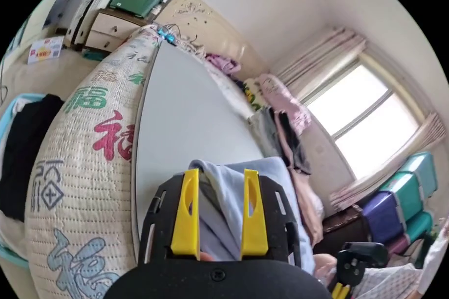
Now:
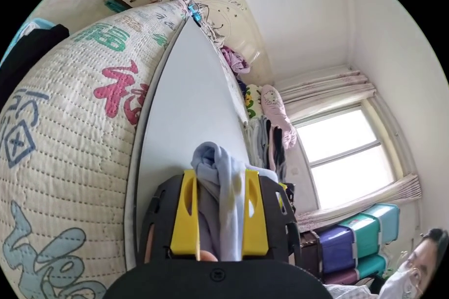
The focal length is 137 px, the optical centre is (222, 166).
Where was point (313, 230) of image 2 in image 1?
[355, 203]
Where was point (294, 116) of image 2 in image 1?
[301, 94]
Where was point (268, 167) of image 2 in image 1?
[283, 154]
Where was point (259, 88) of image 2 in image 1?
[256, 79]
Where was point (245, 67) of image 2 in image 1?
[235, 66]
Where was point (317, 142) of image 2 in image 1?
[332, 112]
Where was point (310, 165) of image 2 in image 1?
[332, 138]
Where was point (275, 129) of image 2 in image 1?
[280, 114]
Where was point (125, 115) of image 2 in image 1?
[120, 155]
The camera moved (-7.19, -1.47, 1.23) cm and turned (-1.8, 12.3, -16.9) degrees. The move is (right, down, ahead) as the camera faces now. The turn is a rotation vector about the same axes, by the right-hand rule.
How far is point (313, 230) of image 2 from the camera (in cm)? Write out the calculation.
Match in image 1: (355, 203)
Lens distortion: too large to triangulate
Depth by eye: about 137.8 cm
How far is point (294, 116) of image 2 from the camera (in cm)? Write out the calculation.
Match in image 1: (301, 94)
Lens distortion: too large to triangulate
Depth by eye: about 202.4 cm
